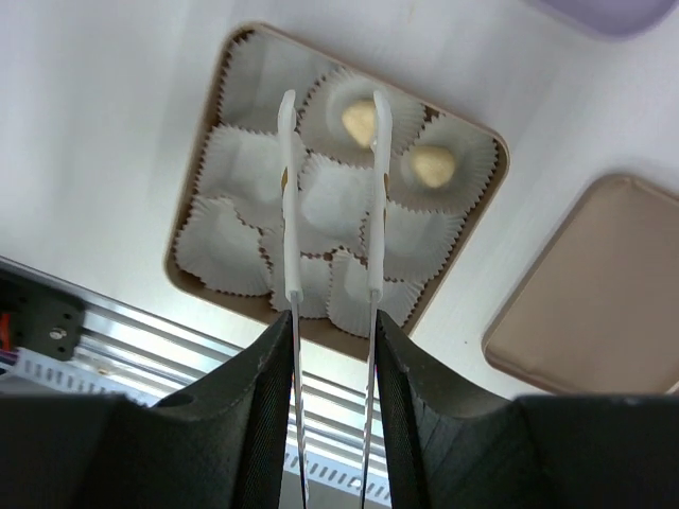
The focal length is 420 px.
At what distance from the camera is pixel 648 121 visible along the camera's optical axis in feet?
0.93

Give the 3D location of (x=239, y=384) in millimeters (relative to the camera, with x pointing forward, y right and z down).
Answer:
(82, -20, 26)

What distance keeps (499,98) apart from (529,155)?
4.8 centimetres

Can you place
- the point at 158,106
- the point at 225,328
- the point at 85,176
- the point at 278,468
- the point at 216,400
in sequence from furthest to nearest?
the point at 225,328
the point at 85,176
the point at 158,106
the point at 278,468
the point at 216,400

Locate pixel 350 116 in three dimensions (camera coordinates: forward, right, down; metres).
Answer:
(0.279, 0.009, -0.094)

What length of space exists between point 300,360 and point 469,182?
0.712 feet

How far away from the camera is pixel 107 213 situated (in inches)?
13.31

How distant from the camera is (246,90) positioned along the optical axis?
0.28 m

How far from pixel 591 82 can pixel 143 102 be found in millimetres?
314

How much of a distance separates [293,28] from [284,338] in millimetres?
238

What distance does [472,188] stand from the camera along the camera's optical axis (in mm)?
285

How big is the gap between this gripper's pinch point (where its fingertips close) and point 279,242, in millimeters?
166

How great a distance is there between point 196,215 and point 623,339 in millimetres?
370

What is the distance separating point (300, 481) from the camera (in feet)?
1.48

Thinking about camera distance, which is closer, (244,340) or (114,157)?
(114,157)

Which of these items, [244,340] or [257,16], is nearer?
[257,16]

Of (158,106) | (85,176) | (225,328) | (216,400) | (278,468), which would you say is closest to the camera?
(216,400)

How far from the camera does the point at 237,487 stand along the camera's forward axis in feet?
0.21

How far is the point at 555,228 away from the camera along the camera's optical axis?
0.32 meters

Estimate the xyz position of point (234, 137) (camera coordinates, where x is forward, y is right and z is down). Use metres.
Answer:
(0.294, -0.073, -0.084)

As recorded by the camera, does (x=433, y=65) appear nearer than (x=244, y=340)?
Yes

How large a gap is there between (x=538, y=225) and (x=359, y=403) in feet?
0.75

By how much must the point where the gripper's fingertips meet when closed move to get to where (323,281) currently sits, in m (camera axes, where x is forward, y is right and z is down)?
(0.171, -0.009, -0.001)

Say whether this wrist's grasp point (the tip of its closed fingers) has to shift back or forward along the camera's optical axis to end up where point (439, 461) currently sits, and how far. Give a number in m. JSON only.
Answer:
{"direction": "back", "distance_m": 0.095}

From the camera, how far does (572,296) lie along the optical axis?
0.34m

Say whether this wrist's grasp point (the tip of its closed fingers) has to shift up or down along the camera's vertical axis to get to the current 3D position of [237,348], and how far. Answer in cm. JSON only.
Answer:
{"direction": "down", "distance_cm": 6.6}

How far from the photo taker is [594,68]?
0.897 ft
